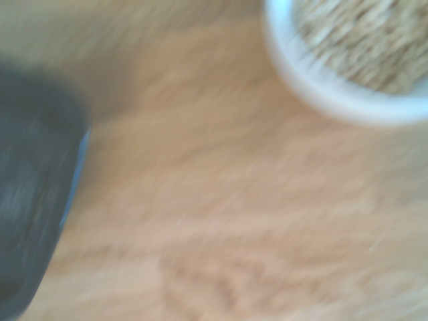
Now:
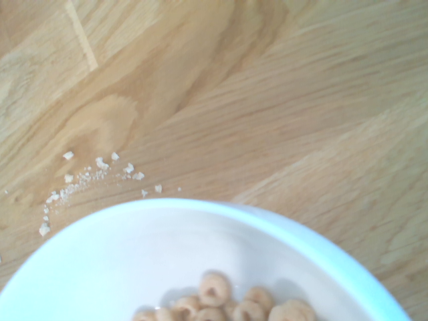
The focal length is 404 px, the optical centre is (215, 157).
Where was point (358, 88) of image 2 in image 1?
out of view
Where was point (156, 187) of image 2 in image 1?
out of view
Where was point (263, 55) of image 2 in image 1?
out of view
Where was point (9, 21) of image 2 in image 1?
out of view
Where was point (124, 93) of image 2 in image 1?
out of view
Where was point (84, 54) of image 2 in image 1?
out of view
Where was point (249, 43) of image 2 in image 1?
out of view
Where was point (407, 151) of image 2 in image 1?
out of view
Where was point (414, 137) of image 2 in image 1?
out of view
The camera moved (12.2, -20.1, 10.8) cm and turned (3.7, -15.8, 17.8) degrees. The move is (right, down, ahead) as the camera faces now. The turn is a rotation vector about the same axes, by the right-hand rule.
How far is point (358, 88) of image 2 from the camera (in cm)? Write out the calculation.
Match in image 1: out of view, so can't triangulate
Depth by eye ≈ 16.7 cm
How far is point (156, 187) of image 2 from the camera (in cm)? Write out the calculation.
Match in image 1: out of view, so can't triangulate
Depth by eye ≈ 19.9 cm
